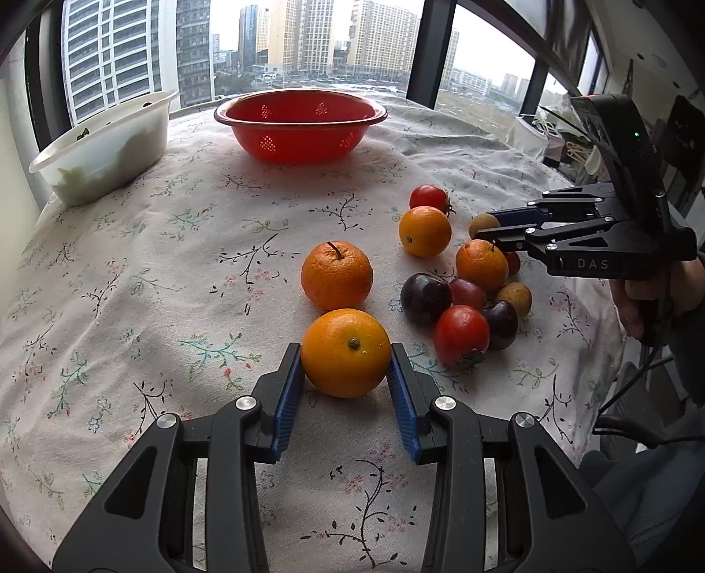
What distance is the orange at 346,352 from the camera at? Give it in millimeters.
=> 108mm
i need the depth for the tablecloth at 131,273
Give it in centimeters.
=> 16.5cm
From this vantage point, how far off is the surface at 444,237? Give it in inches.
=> 7.9in
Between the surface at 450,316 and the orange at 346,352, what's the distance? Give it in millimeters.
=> 77mm
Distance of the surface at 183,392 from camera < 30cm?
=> yes
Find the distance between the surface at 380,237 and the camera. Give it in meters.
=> 0.230m
